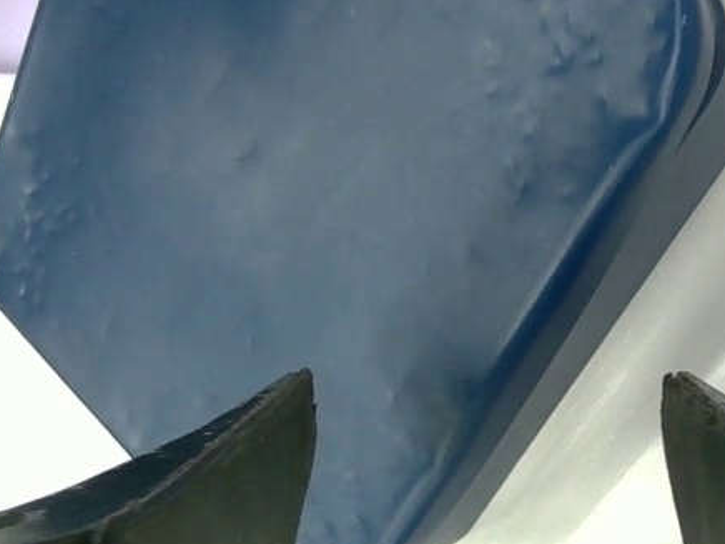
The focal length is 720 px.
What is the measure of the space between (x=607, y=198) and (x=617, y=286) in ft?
0.113

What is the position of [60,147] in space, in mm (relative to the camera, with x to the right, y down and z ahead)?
(-88, -37, 235)

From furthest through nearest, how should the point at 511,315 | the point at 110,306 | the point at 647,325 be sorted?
the point at 110,306 → the point at 647,325 → the point at 511,315

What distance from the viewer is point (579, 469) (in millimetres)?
204

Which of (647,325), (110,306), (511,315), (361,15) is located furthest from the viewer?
(110,306)

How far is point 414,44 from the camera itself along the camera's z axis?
16.1cm

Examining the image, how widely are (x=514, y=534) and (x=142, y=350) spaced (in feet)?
0.404

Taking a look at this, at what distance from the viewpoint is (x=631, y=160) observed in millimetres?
131

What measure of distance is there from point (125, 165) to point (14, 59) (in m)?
0.181

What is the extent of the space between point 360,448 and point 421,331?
33mm

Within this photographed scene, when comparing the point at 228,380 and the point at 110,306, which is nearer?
the point at 228,380

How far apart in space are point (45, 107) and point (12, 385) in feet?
0.585

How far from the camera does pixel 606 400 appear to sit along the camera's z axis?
199 mm

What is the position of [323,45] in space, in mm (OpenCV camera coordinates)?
(-8, -53, 176)

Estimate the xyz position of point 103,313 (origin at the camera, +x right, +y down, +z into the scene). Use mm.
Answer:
(-73, 12, 225)

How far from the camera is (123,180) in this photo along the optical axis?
0.718 ft

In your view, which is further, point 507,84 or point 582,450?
point 582,450

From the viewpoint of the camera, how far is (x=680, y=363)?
187 mm

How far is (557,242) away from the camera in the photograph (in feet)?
0.462

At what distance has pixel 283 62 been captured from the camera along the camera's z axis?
0.183 meters

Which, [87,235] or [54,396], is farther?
[54,396]

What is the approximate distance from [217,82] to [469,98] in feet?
0.245

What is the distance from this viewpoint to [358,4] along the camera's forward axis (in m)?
0.170
